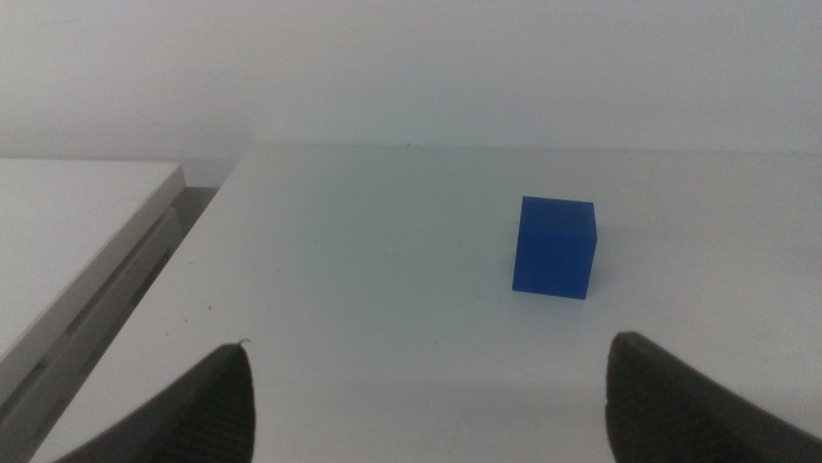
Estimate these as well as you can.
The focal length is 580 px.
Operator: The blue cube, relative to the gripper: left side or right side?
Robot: Right.
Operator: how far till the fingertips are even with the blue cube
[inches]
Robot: Approximately 10.0 inches.
